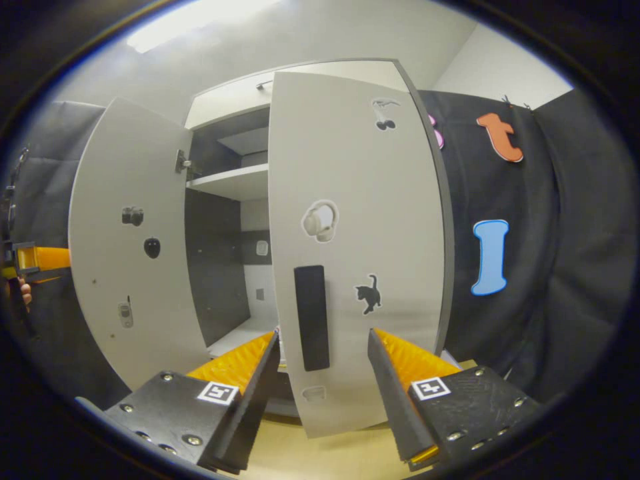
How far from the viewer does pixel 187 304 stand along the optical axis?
360mm

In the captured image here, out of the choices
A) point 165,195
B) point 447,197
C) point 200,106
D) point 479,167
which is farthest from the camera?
point 479,167

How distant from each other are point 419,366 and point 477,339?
892mm

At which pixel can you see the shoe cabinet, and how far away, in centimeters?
[239,180], 41.2 centimeters

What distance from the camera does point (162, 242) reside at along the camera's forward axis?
0.319 metres

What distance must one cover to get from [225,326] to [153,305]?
27.2 cm

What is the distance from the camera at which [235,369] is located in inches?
3.45

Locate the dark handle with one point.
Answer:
(311, 318)

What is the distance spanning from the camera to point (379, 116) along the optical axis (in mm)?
229

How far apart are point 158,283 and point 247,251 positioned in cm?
35.5

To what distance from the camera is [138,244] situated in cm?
26.2

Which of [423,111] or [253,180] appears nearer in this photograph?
[423,111]

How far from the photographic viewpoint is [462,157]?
617 millimetres

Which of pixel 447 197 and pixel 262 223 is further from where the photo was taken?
pixel 262 223

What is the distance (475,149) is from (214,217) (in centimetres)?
93.3

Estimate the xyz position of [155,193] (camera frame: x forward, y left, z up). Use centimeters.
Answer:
(30.1, 30.4, 10.1)

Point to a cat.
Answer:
(367, 293)

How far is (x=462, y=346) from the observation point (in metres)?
0.643

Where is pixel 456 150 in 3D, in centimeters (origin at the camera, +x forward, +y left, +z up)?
(62.4, -51.3, 38.8)

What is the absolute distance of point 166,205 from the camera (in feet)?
1.092
